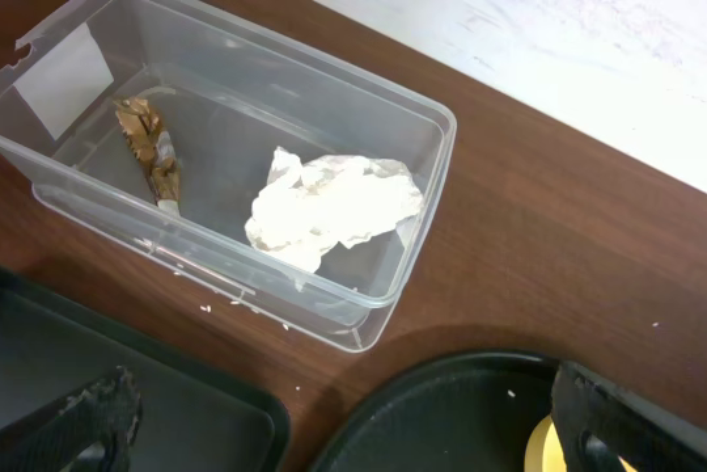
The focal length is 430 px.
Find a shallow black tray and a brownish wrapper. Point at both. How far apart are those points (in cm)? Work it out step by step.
Shallow black tray: pixel (21, 345), depth ~ 30.9 cm
Brownish wrapper: pixel (143, 126), depth ~ 38.7 cm
Offset across the image ~ 18.8 cm
Depth offset = 38.7 - 30.9 = 7.8 cm
Distance = sqrt(offset across the image**2 + depth offset**2) = sqrt(18.8**2 + 7.8**2) = 20.4 cm
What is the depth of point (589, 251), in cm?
44.3
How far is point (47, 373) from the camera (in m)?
0.304
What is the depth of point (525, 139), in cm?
50.0
